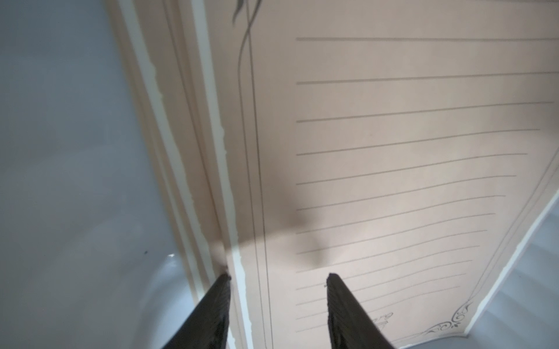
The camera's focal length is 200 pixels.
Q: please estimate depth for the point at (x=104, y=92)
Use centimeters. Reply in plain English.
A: Estimated at 5.9 cm.
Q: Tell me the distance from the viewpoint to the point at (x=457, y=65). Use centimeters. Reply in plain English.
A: Roughly 7.6 cm.
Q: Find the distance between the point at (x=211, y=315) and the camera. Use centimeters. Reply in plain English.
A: 7.1 cm from the camera.
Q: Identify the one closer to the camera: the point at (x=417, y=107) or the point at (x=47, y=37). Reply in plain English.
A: That's the point at (x=47, y=37).
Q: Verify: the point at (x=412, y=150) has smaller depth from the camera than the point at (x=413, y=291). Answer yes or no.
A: Yes
